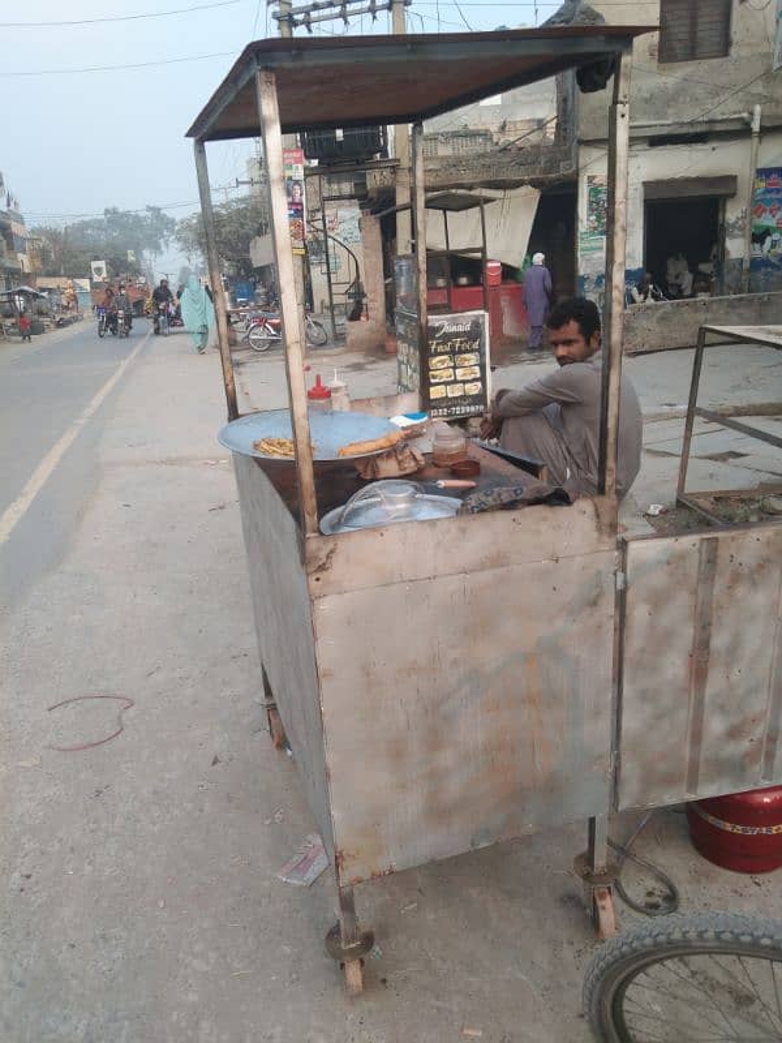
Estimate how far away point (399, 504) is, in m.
2.195
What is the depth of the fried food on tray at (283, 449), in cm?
256.1
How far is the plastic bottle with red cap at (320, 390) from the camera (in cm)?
344.7
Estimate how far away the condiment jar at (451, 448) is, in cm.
275.8
